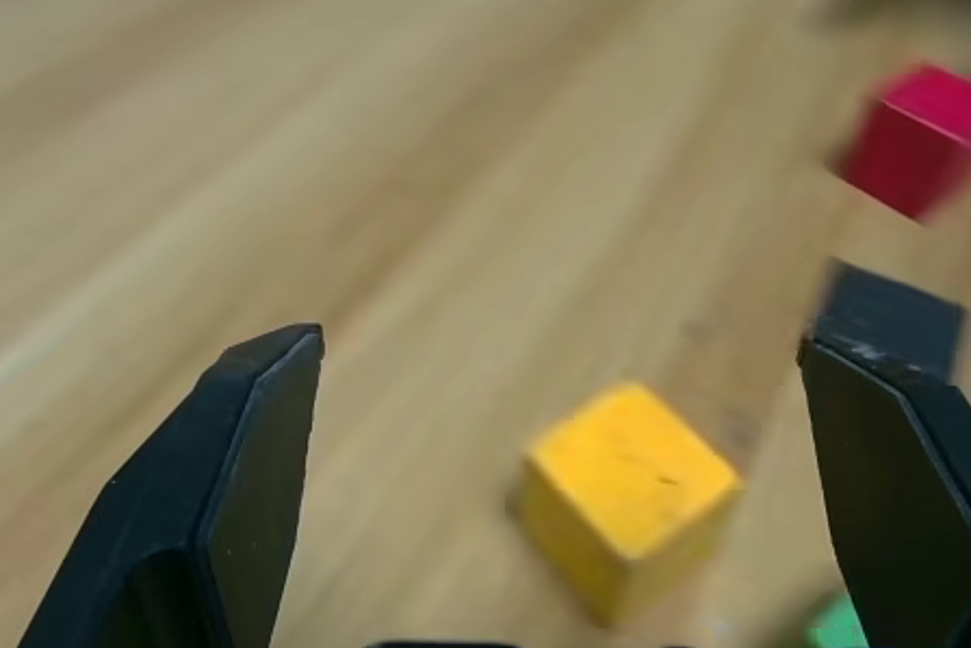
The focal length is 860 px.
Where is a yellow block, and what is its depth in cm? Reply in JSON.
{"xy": [625, 497], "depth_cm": 20.2}
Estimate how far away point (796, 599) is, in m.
0.23
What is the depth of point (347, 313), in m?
0.29
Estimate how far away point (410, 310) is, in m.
0.30
